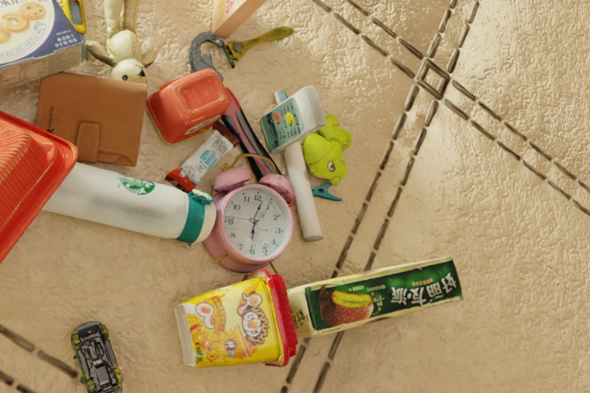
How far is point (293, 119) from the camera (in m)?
0.96
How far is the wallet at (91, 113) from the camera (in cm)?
89.6
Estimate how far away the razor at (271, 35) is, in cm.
105.9
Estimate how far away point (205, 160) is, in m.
0.94
